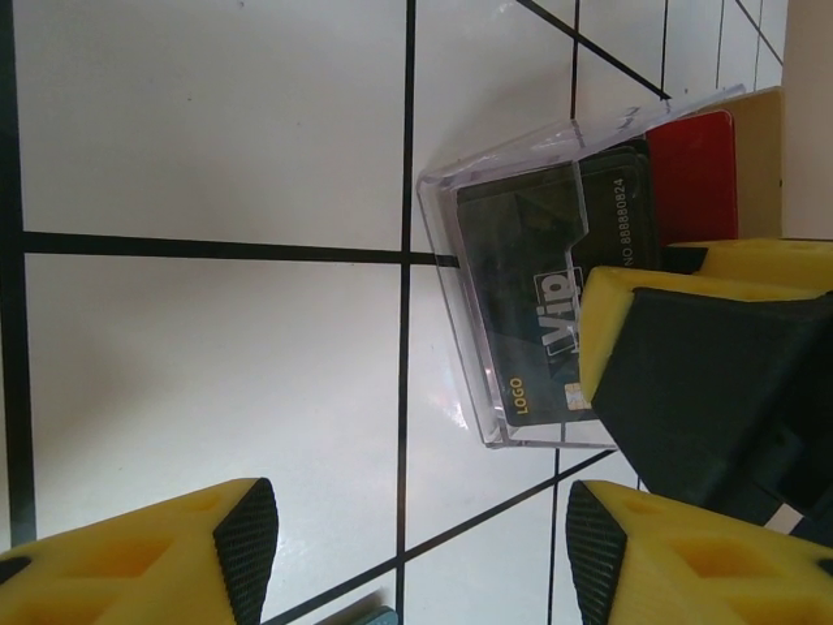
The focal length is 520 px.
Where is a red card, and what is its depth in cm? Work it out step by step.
Position in the image: (693, 149)
Edge pixels: (689, 117), (699, 239)
Apparent size = √((699 - 689)² + (239 - 117)²) = 122 px
Real size ≈ 4.0 cm
Distance from the camera = focal length · real size / apparent size = 520 · 4.0 / 122 = 17.0 cm
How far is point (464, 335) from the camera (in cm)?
18.5
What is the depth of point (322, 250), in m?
0.14
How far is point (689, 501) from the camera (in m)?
0.12
